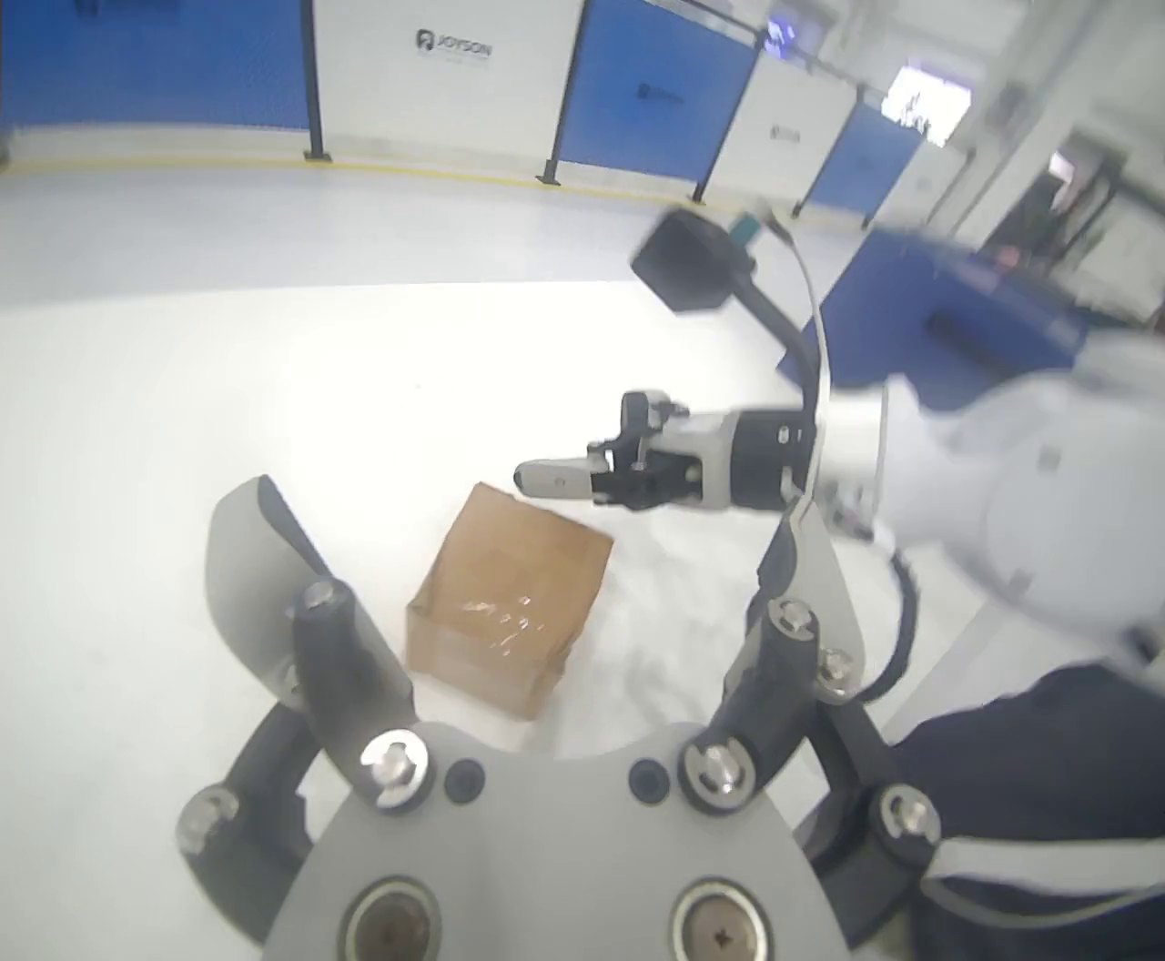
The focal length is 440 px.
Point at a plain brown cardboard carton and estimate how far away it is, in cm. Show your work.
Location: (499, 609)
Endpoints: (430, 568), (579, 633)
Size in the image = √((579 - 430)² + (633 - 568)²) = 163 px
True size ≈ 7.2 cm
Distance = focal length · true size / size in the image = 440 · 7.2 / 163 = 19.4 cm
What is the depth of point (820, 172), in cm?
361.8
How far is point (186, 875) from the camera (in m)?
0.164
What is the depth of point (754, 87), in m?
2.919
